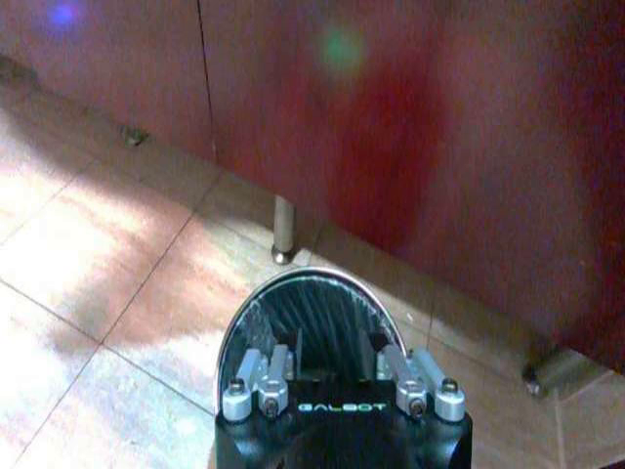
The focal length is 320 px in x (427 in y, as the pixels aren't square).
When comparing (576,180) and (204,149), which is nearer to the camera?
(576,180)

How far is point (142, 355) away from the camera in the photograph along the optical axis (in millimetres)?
617

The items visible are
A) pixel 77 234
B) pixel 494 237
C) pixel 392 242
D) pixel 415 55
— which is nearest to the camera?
pixel 415 55

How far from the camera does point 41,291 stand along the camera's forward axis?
25.61 inches

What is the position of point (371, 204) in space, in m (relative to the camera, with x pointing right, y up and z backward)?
(0.090, 0.044, -0.513)

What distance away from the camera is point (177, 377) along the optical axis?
0.607 metres

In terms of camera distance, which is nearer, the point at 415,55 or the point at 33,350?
the point at 415,55

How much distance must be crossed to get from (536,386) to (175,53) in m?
0.852

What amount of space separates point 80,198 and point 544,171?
0.940 meters

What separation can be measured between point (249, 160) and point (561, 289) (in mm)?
513

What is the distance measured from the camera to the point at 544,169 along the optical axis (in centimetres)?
38.4

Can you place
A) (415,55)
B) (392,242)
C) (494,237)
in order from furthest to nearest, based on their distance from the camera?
(392,242) → (494,237) → (415,55)

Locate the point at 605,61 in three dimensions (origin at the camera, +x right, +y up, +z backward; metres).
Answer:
(0.287, 0.133, -0.313)

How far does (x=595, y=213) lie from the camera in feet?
1.271

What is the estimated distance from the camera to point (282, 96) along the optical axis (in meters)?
0.475

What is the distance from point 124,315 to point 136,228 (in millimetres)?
175

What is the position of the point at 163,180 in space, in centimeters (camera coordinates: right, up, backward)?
(-40.0, 12.0, -83.6)

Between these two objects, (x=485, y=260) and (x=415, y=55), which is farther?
(x=485, y=260)

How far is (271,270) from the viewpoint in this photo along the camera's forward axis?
2.467ft

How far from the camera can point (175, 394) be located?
59.2cm

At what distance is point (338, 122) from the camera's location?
460mm

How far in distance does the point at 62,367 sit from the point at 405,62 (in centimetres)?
70.3

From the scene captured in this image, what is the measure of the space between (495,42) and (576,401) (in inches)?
23.30
